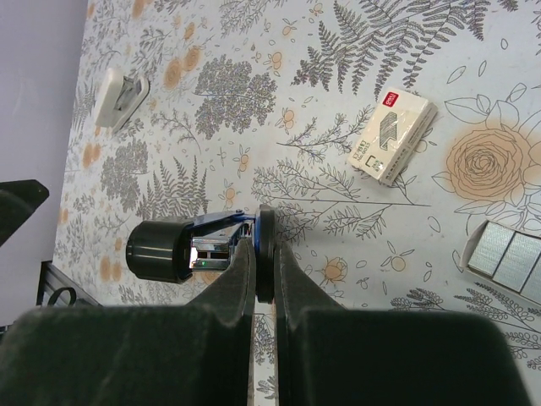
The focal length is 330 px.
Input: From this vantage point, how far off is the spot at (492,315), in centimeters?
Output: Close to 17.6 cm.
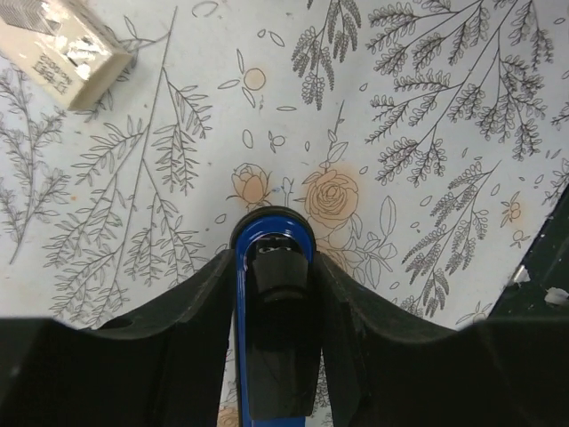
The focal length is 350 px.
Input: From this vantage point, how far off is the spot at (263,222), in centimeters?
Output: Close to 15.6 cm.
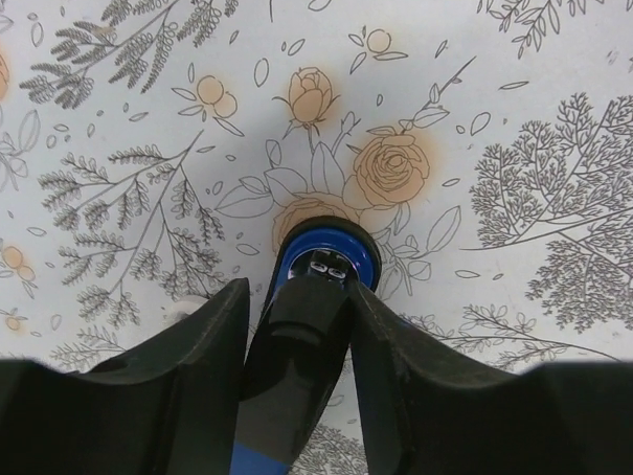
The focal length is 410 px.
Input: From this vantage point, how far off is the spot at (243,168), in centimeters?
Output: Close to 16.2 cm.
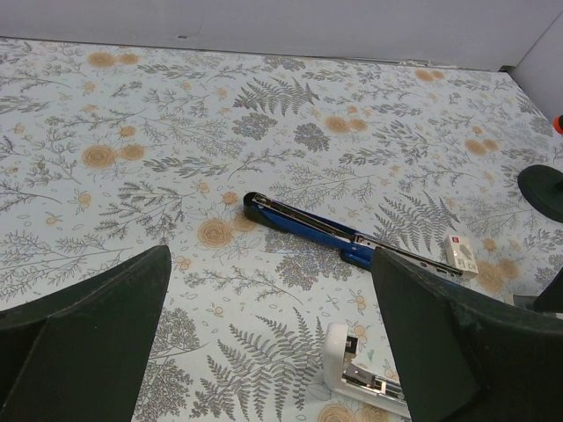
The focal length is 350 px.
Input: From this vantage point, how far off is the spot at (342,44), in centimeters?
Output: Close to 68.7 cm.
